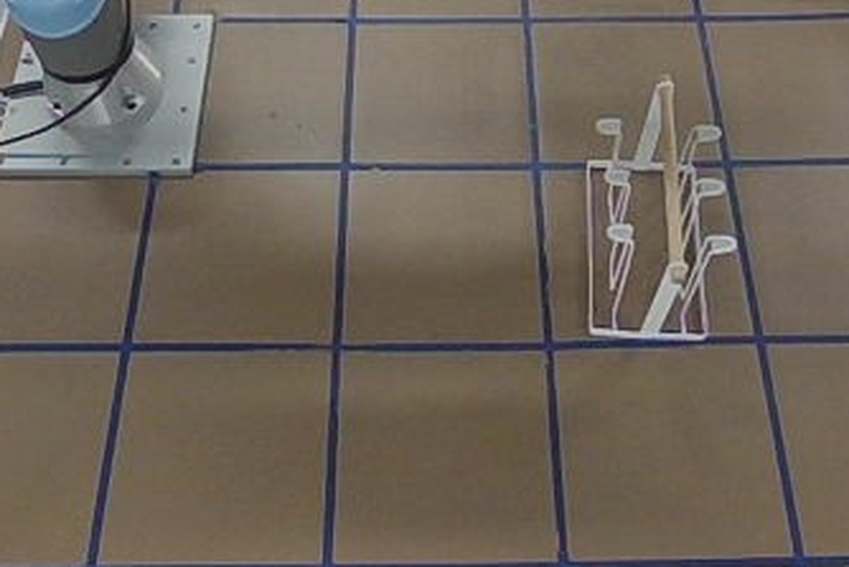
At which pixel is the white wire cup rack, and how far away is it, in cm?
(649, 252), 111.4 cm
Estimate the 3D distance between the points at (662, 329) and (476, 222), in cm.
25.2
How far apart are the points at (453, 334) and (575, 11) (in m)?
0.510
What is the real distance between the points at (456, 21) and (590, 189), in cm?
32.0
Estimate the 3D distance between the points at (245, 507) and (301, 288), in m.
0.252
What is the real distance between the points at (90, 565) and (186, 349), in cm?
24.1
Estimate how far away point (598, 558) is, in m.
0.951
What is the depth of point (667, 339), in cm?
106.3
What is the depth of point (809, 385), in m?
1.033
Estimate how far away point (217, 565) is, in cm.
95.0
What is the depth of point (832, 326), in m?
1.067
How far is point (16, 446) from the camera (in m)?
1.006
